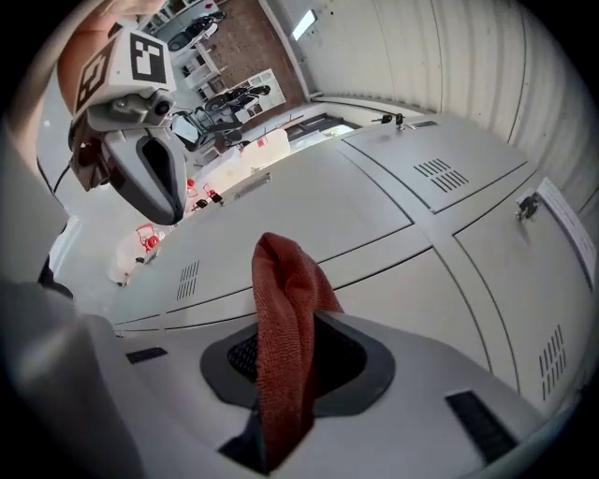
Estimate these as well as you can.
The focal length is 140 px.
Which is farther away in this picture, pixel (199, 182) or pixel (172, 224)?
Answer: Pixel (199, 182)
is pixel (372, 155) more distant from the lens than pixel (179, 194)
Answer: Yep
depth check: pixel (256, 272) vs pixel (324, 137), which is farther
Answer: Pixel (324, 137)
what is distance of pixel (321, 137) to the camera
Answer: Around 85.2 inches
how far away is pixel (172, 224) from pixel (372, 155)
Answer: Around 11.8 inches
